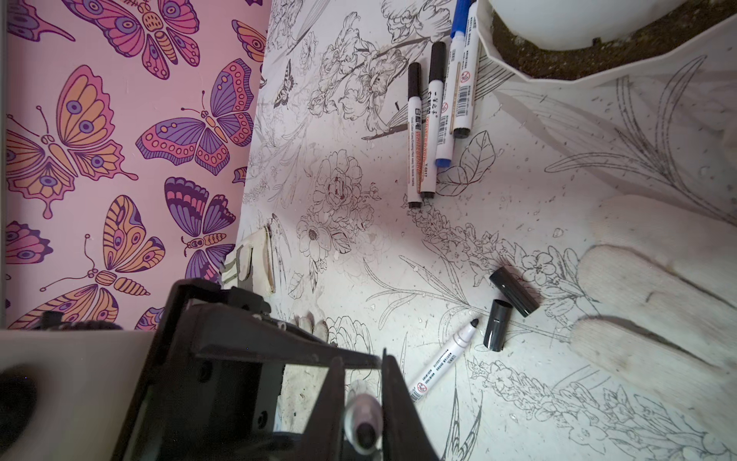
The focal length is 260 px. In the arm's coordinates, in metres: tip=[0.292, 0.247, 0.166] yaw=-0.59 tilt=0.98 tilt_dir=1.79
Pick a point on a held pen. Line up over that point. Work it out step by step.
Held pen: at (364, 419)
Where the gripper would land: (500, 317)
Error right in the picture ≈ 0.014 m (as if seen from straight overhead; perspective puts the point's pixel left of the landing spot)
Error up in the picture ≈ -0.006 m
Picture right, in the arm's axes = (cos(yaw), sin(yaw)) = (cos(-0.59), sin(-0.59)) = (0.831, -0.556)
Picture up, in the arm's axes = (-sin(yaw), cos(yaw)) = (0.556, 0.831)
Move = error right * picture right + error up * picture up = 0.014 * (0.831, -0.556) + (-0.006) * (0.556, 0.831) = (0.008, -0.013) m
Goal = tip + move = (0.292, 0.247) + (0.008, -0.013) = (0.300, 0.234) m
Length of the move = sqrt(0.008^2 + (-0.013)^2) = 0.015 m
Lined up to begin with (within 0.02 m)? 0.015 < 0.02, so yes
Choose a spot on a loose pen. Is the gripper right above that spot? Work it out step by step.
Loose pen: at (440, 361)
Where the gripper would land: (500, 317)
Error right in the picture ≈ -0.050 m
Error up in the picture ≈ -0.041 m
Picture right, in the arm's axes = (cos(yaw), sin(yaw)) = (cos(-0.59), sin(-0.59)) = (0.831, -0.556)
Picture up, in the arm's axes = (-sin(yaw), cos(yaw)) = (0.556, 0.831)
Move = error right * picture right + error up * picture up = -0.050 * (0.831, -0.556) + (-0.041) * (0.556, 0.831) = (-0.064, -0.006) m
Goal = tip + move = (0.292, 0.247) + (-0.064, -0.006) = (0.228, 0.241) m
Length of the move = sqrt((-0.064)^2 + (-0.006)^2) = 0.064 m
Lined up (within 0.02 m)? 0.064 >= 0.02, so no
